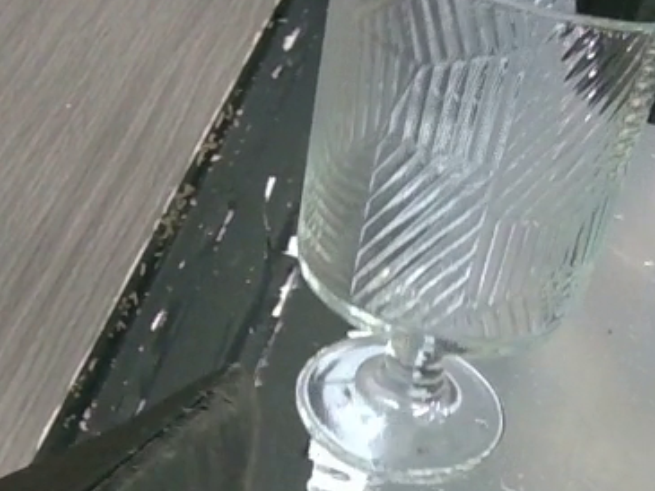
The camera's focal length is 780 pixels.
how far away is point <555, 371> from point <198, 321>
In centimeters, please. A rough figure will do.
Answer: 21
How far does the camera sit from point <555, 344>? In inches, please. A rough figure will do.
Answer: 18
